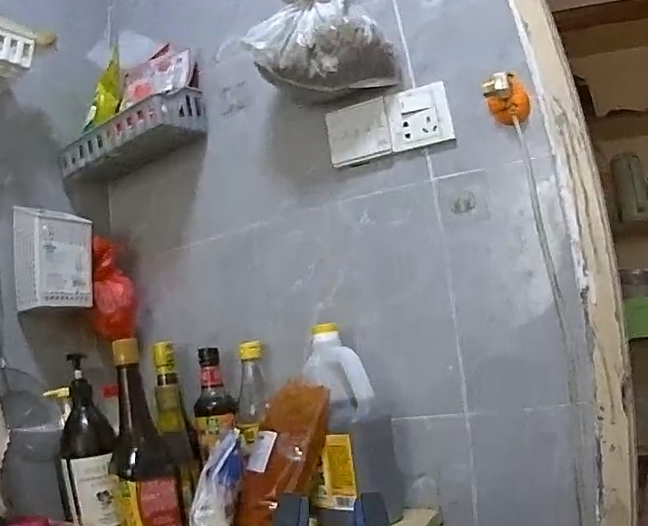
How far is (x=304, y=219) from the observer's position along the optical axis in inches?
30.62

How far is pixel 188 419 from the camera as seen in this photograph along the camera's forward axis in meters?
0.769

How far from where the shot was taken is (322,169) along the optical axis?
0.773 m

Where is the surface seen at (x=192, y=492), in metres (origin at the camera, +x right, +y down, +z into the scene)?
(-0.172, 0.292, 0.664)

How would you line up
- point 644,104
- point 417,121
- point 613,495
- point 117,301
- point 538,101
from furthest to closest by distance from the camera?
point 644,104
point 117,301
point 417,121
point 538,101
point 613,495

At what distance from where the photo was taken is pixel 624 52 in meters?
1.798

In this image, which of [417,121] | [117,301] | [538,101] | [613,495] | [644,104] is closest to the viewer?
[613,495]

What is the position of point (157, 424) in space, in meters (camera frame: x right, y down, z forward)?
(-0.226, 0.211, 0.704)

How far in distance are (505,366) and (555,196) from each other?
214mm

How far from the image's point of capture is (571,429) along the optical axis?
590 millimetres

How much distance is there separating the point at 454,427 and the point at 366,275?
0.225 metres

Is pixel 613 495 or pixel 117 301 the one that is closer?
pixel 613 495

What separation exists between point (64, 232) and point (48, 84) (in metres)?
0.316

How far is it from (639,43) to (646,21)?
0.097 m

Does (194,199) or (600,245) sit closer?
(600,245)

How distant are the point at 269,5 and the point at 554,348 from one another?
2.218 feet

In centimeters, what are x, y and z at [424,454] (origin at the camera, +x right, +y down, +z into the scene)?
(12.8, 23.8, 66.5)

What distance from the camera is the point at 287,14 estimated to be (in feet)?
2.393

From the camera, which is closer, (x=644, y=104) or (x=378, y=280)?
(x=378, y=280)

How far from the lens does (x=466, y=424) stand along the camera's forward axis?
646 mm

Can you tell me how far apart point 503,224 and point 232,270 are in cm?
39.8

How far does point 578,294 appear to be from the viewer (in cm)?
60.8

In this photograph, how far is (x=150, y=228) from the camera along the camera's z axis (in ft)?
3.022
